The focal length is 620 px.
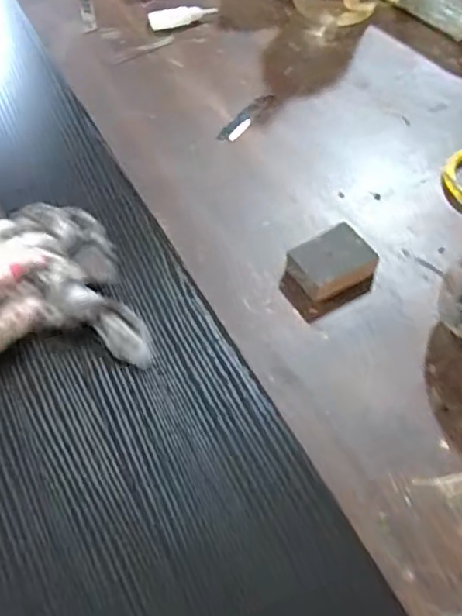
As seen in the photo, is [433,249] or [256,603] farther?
[433,249]

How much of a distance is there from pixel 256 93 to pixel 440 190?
0.247m

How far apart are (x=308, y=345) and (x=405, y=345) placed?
8.0 cm

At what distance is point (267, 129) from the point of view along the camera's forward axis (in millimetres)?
683

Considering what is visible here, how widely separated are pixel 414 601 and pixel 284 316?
0.229 m

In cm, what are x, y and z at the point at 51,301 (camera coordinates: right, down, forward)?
(-14.5, -0.6, 49.4)

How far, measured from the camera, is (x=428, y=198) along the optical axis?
2.040ft

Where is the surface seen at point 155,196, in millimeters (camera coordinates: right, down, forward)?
(-78, -116, 626)

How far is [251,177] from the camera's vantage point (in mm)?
640

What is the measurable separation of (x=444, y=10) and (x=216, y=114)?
0.340 metres

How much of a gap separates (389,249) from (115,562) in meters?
0.358

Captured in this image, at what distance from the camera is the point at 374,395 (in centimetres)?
50.7

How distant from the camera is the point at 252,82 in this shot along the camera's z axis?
2.379ft

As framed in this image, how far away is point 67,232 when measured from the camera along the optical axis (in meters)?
0.518

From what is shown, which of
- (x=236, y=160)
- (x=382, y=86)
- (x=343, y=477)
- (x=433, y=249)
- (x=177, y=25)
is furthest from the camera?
(x=177, y=25)

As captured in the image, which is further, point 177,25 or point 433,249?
point 177,25

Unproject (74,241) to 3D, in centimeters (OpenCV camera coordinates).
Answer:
(-13.3, -5.7, 51.7)

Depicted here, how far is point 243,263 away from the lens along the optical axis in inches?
22.62

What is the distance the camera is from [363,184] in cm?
63.3

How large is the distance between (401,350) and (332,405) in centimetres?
7.8

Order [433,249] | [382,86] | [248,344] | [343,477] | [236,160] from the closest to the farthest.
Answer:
[343,477] < [248,344] < [433,249] < [236,160] < [382,86]

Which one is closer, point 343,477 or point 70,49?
point 343,477

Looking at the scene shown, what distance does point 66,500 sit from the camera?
1.616 ft
